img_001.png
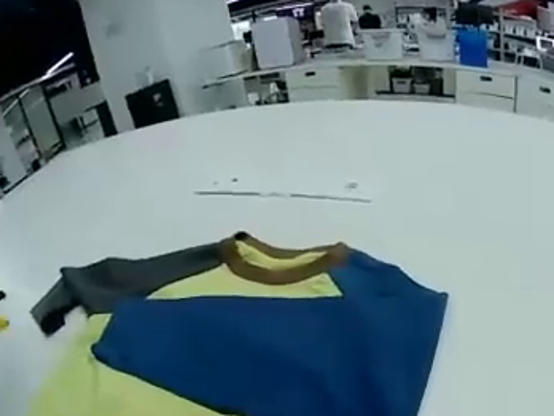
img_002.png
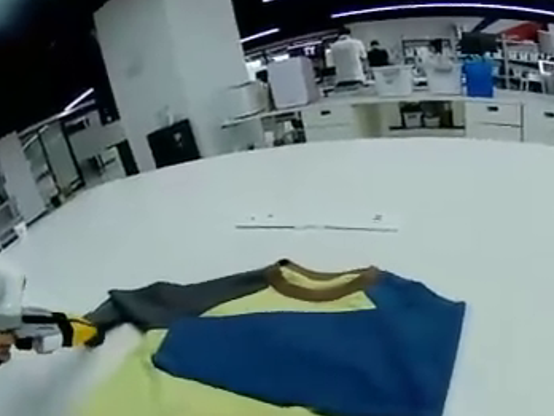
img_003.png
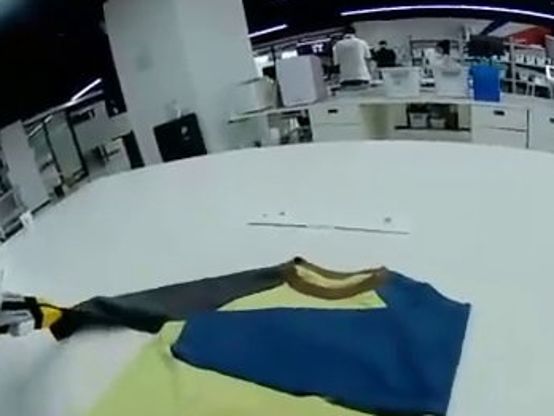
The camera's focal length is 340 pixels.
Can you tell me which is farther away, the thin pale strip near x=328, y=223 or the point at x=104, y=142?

The point at x=104, y=142

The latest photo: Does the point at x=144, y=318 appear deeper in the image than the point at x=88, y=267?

No

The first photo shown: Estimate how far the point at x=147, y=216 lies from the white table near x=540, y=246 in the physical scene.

Roughly 56.6 cm

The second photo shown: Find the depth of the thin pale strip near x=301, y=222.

Roughly 57.0 cm

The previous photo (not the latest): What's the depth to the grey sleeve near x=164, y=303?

Roughly 42.5 cm

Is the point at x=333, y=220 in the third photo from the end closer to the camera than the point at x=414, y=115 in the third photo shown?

Yes

